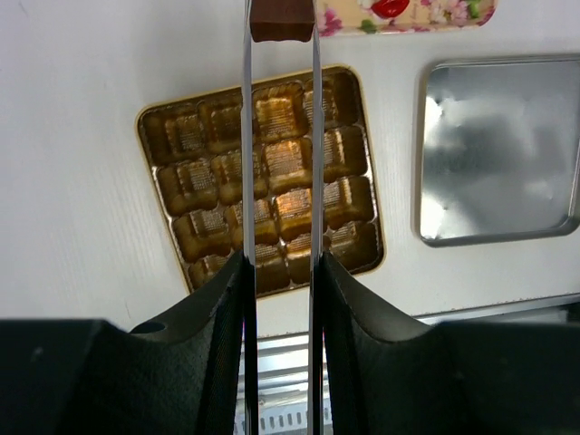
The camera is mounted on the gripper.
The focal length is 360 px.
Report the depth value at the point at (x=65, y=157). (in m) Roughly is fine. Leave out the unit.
0.32
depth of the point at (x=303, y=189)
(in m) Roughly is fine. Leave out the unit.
0.33
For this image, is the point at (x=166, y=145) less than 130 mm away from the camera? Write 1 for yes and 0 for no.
0
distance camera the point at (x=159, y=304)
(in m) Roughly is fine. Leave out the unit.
0.37
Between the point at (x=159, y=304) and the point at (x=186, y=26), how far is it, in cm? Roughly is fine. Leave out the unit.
27
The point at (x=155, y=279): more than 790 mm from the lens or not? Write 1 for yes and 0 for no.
0
